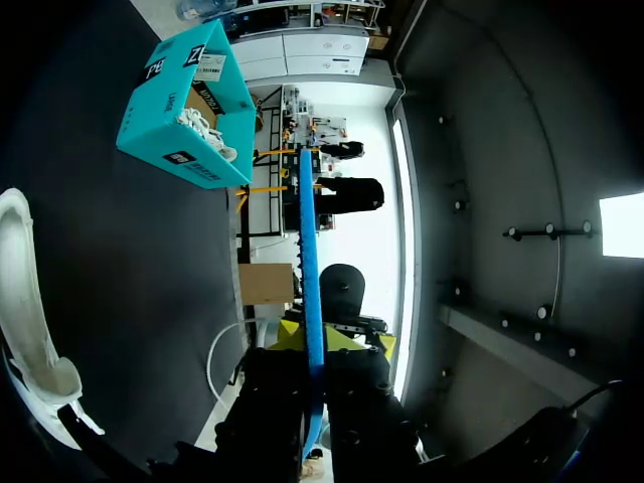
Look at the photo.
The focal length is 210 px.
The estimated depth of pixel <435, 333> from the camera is 294 centimetres.
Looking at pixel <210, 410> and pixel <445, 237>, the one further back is pixel <445, 237>.
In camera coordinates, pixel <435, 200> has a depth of 291 centimetres.
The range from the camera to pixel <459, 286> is 275 centimetres.
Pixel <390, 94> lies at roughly 280 centimetres from the camera.
